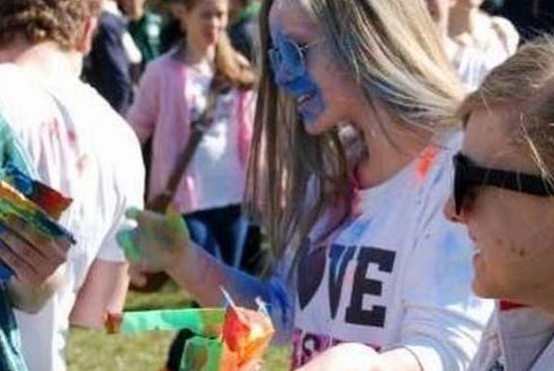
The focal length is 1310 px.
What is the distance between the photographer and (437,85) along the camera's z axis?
2384 millimetres

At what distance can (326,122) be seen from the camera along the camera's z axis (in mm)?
2402

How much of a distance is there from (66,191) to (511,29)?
12.8 feet

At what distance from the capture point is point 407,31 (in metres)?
2.39

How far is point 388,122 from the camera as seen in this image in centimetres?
234

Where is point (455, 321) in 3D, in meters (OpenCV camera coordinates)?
(0.29, 0.22, 2.17)

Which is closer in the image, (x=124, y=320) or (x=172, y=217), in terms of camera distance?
(x=124, y=320)

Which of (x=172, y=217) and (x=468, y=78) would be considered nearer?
(x=172, y=217)

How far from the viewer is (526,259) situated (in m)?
1.63

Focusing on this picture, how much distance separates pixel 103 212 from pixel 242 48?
3.94m

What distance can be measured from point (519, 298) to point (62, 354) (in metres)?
1.49

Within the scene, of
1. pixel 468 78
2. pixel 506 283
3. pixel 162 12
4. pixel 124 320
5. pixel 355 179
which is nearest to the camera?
pixel 506 283

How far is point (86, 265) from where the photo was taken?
3071 millimetres

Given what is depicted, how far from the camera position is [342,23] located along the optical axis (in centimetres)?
235

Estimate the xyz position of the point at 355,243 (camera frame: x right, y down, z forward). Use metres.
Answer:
(0.14, 0.10, 2.32)

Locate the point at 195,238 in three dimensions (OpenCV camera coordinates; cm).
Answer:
(-39, 25, 623)

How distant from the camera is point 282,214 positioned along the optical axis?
253 centimetres

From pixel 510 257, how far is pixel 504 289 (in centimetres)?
4

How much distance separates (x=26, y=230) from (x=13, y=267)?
0.07 metres

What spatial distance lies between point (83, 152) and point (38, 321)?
540mm

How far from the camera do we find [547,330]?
1.76 meters

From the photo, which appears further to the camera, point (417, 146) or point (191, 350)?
point (417, 146)

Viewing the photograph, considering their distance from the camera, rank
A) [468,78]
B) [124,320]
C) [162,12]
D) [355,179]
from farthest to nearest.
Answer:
[162,12] → [468,78] → [355,179] → [124,320]
